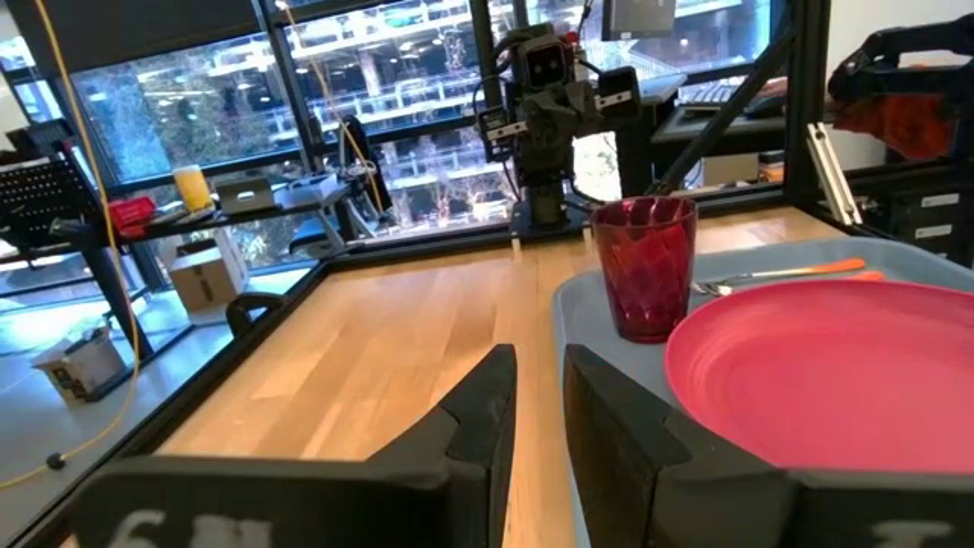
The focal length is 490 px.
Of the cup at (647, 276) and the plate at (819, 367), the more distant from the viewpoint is the cup.
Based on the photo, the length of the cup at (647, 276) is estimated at 13.2 centimetres.
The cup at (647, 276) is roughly 7.6 centimetres across.
